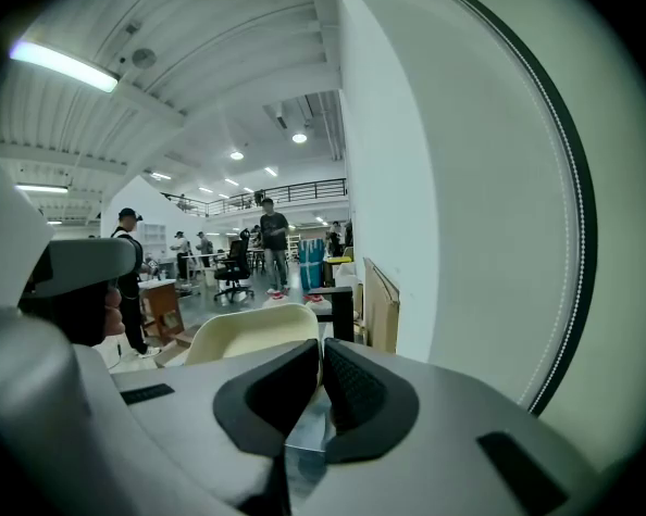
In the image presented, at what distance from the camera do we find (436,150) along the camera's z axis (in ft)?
0.286

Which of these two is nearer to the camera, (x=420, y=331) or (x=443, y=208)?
(x=443, y=208)

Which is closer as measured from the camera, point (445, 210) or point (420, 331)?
point (445, 210)

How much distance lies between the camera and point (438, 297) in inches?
4.10

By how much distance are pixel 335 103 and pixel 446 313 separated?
5921 mm

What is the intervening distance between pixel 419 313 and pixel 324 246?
287.6 centimetres

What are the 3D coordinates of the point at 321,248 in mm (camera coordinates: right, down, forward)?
(-30, -176, 2933)

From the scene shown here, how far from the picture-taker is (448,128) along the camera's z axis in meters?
0.079

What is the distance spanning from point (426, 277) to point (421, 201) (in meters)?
0.067

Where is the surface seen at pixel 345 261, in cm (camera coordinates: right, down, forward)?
(35.3, 5.3, 256.7)

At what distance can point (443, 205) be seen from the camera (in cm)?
9.3

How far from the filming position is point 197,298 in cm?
264.8

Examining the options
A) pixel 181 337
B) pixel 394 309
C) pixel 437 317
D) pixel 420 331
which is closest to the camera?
pixel 437 317

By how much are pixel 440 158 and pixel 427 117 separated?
34mm

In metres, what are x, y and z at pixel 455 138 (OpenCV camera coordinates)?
(0.092, -0.083, 0.079)

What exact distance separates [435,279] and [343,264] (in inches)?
86.01

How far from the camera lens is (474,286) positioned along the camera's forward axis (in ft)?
0.283

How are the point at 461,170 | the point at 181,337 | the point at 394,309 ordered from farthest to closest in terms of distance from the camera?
the point at 181,337 → the point at 394,309 → the point at 461,170

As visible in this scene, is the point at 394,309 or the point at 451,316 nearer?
the point at 451,316

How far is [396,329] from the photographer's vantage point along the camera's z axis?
8.50 inches

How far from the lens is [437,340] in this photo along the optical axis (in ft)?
0.345

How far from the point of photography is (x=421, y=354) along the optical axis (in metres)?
0.128

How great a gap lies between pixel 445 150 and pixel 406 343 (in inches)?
8.00
